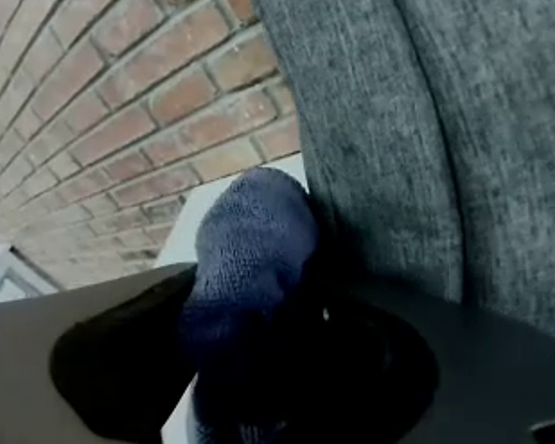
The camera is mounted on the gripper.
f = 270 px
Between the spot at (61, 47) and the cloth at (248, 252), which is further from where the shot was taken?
My answer is the spot at (61, 47).
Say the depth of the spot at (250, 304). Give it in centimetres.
Its depth is about 8.2 centimetres.
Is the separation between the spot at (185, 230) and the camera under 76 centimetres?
Yes
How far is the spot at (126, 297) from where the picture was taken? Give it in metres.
Maybe 0.073 metres.
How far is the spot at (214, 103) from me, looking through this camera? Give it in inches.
Maybe 12.4 inches.
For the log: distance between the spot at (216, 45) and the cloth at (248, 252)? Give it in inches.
Around 10.7 inches.
